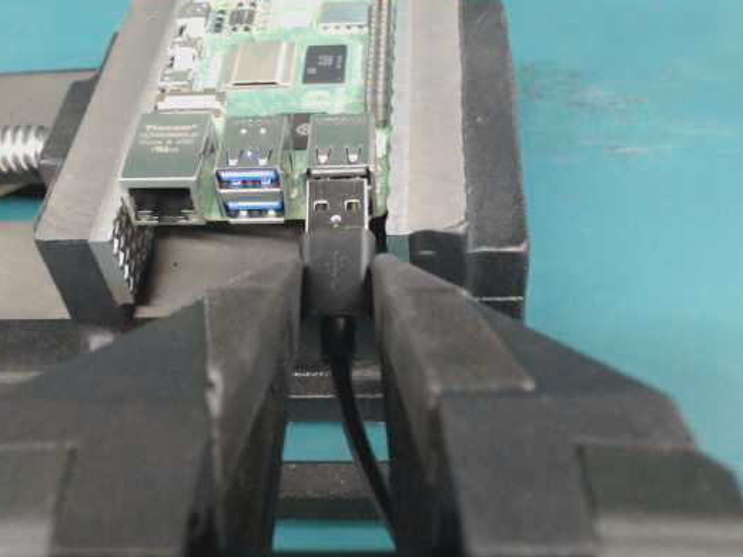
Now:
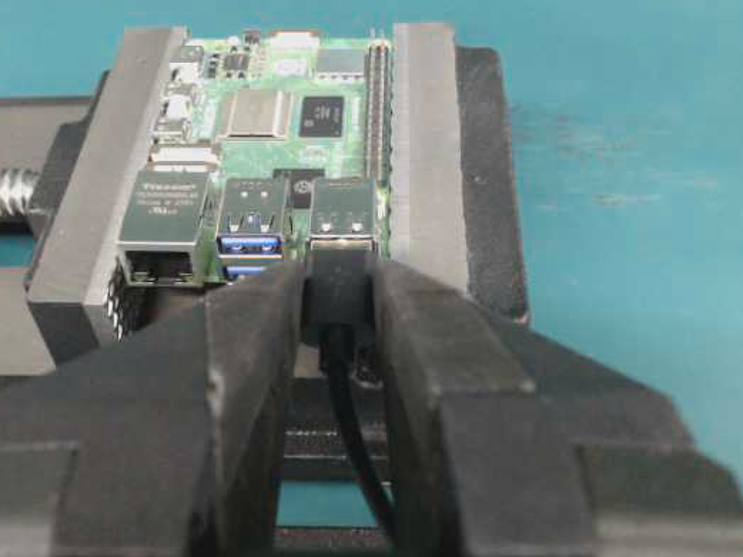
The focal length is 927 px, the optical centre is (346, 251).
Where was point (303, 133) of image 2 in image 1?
[305, 80]
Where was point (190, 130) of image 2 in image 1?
[196, 80]
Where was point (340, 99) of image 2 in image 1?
[343, 47]
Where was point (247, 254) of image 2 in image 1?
[246, 188]
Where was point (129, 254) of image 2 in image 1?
[132, 192]
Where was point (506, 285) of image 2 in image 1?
[506, 216]
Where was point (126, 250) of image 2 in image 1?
[129, 187]
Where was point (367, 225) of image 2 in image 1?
[363, 156]
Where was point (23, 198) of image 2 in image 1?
[35, 153]
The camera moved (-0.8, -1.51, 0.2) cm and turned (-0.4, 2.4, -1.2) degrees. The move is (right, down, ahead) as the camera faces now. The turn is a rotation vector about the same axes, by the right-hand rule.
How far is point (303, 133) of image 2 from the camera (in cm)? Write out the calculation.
Match in image 1: (305, 80)
Lens distortion: small
Corrected for the turn = (305, 80) rotated by (0.4, -2.4, 1.2) degrees = (270, 72)
Disparity in y = 72 − 133 = -61 px
Pixels from centre = 72 − 251 = -179 px
Depth = (focal length × move down − pixels from centre × move ahead) / disparity = (927 × (-1.51) − (-179) × 0.2) / (-61) = (-1399.77 − (-35.8)) / (-61) = -1363.97 / (-61) = 22.4 cm
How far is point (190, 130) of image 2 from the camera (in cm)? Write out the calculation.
Match in image 1: (196, 80)
Lens distortion: small
Corrected for the turn = (196, 80) rotated by (0.4, -2.4, 1.2) degrees = (159, 68)
Disparity in y = 68 − 130 = -62 px
Pixels from centre = 68 − 251 = -183 px
Depth = (focal length × move down − pixels from centre × move ahead) / disparity = (927 × (-1.51) − (-183) × 0.2) / (-62) = (-1399.77 − (-36.6)) / (-62) = -1363.17 / (-62) = 22.0 cm
